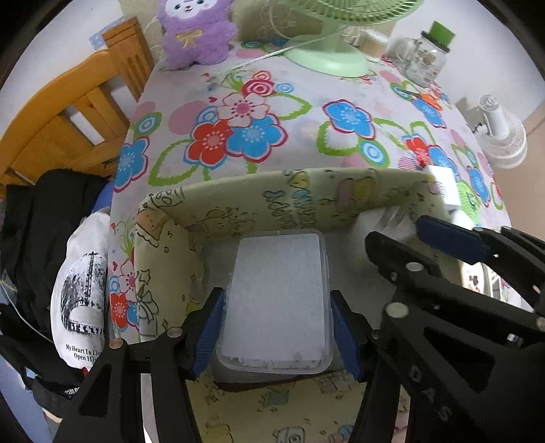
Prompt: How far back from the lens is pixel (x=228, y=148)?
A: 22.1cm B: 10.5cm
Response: A

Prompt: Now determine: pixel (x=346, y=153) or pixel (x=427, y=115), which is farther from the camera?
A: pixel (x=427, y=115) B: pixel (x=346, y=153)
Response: A

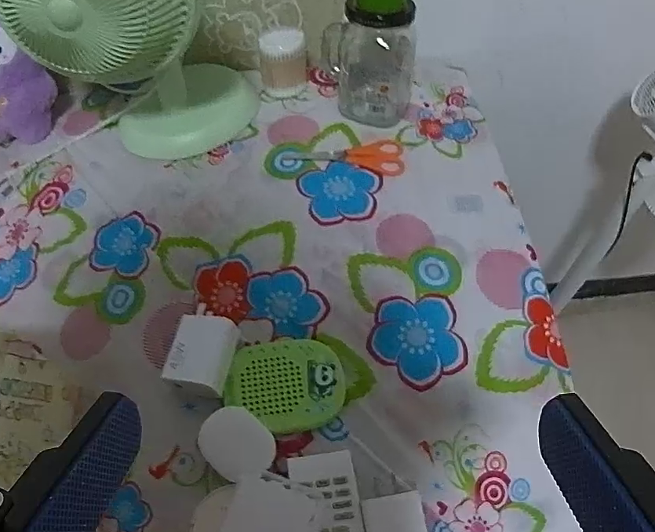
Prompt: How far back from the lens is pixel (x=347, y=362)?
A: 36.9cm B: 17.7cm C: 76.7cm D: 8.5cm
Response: A

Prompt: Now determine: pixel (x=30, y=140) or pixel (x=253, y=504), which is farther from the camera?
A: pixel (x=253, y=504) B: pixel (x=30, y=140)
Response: B

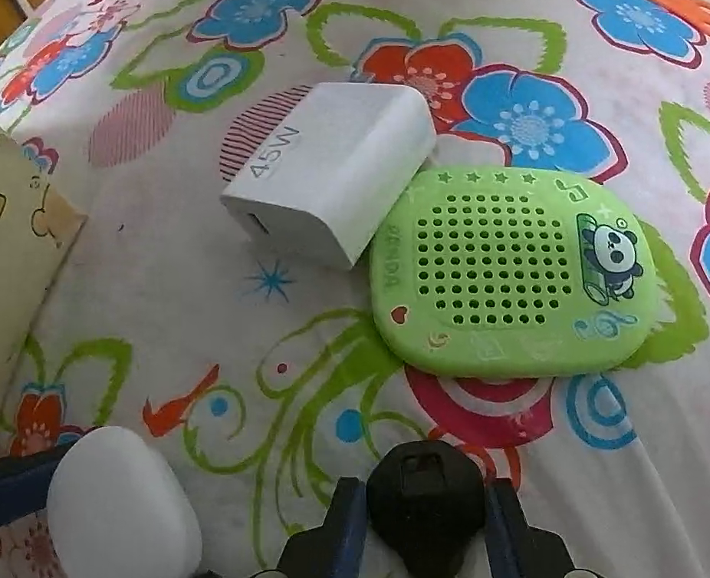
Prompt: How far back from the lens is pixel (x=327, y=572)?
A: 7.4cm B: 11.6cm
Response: A

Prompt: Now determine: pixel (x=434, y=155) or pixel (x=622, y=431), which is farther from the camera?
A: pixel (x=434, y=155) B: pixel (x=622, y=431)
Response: A

